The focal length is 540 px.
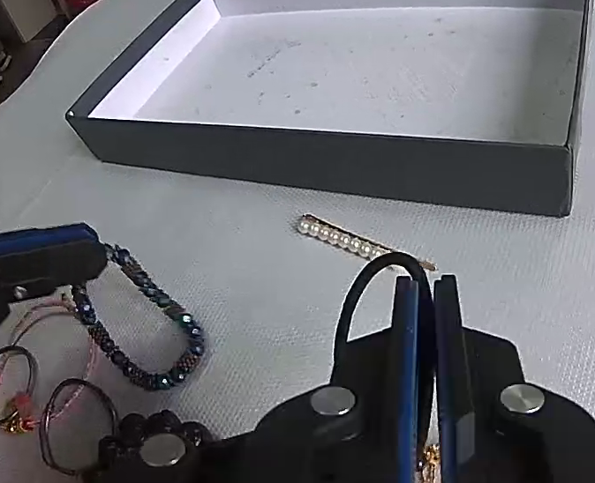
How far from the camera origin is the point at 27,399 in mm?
244

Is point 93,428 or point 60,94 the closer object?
point 93,428

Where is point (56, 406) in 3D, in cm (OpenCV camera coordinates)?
(-11.8, 8.1, 23.6)

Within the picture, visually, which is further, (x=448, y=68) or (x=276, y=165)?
(x=448, y=68)

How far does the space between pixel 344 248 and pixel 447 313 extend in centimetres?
13.1

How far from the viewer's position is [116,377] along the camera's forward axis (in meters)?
0.235

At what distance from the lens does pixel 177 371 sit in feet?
0.722

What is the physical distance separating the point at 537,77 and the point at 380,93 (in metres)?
0.085

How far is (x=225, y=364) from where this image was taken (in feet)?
0.720

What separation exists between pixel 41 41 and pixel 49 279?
10.644 feet

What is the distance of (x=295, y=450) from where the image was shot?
73 mm

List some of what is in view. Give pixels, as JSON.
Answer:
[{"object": "black hair tie", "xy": [361, 292]}]

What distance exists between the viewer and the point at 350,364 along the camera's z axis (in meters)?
0.096

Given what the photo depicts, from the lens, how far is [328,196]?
0.839 ft

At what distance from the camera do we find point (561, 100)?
0.236 meters

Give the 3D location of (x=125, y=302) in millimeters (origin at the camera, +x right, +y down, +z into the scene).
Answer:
(-86, 32, 261)

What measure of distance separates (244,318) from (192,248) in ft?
0.178

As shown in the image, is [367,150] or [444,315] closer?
[444,315]
